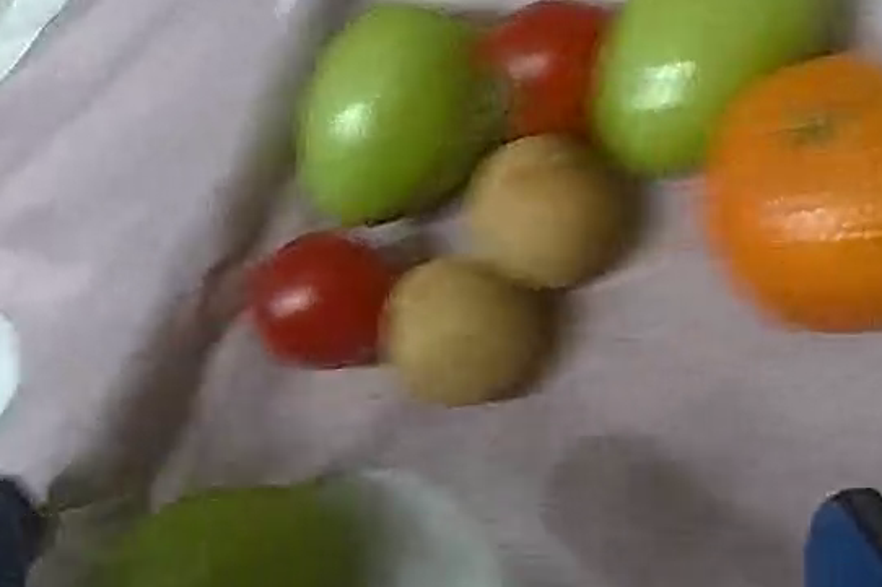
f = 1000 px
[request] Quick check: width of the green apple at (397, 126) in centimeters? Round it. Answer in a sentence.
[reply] For the green apple at (397, 126), the width is 4 cm.
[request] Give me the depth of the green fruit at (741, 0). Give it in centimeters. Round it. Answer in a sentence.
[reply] Measured from the camera, the green fruit at (741, 0) is 16 cm away.
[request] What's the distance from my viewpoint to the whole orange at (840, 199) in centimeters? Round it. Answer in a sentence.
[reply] Seen from the camera, the whole orange at (840, 199) lies at a depth of 13 cm.
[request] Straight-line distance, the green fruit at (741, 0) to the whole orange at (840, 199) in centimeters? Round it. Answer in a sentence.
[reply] Measured point to point, the green fruit at (741, 0) and the whole orange at (840, 199) are 4 cm apart.
